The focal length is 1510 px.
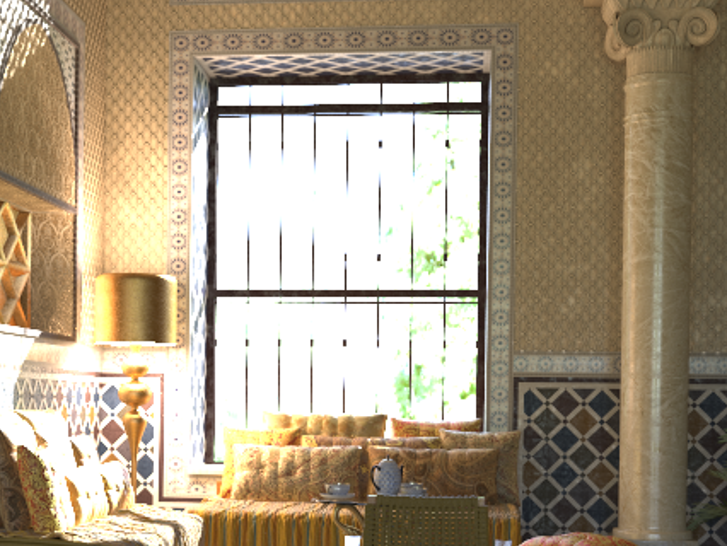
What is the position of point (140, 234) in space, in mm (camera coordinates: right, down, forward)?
(-2141, -368, 14502)

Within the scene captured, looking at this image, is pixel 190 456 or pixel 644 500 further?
pixel 190 456

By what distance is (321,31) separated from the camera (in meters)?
14.5

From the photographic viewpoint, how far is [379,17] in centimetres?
1451

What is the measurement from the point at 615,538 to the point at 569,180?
373 centimetres

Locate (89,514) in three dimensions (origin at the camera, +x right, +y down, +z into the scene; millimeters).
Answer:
(-1970, 1733, 10674)

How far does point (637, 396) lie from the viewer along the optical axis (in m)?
13.2

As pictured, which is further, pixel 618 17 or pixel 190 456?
pixel 190 456

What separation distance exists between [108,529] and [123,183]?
16.2 ft

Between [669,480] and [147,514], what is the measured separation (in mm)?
4509

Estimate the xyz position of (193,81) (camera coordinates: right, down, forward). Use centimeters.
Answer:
(-163, -183, 1462)

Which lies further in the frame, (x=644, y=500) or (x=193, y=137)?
(x=193, y=137)

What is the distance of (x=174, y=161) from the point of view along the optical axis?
14.5 metres

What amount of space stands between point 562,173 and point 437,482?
3143 millimetres

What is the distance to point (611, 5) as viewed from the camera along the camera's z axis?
13506 mm

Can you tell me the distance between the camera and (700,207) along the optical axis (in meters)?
14.2

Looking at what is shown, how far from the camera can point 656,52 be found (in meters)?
13.4

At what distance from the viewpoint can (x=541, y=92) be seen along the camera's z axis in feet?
47.1

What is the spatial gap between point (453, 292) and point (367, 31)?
2689 millimetres

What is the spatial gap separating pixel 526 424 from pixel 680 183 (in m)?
2.58

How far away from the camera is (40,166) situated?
12.3 meters
